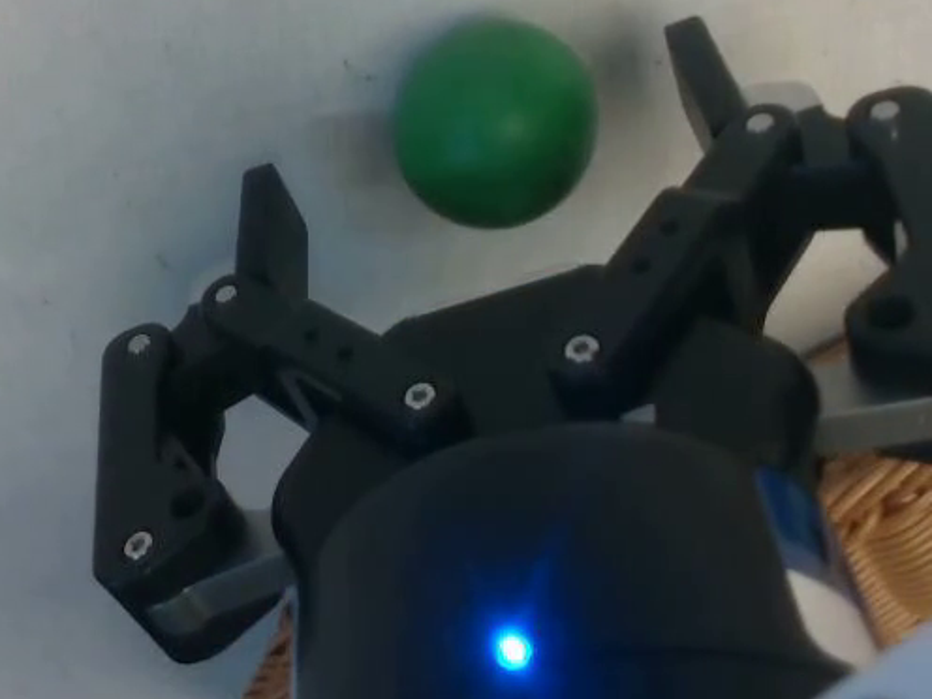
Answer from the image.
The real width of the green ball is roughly 40 mm.
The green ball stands 39 mm high.
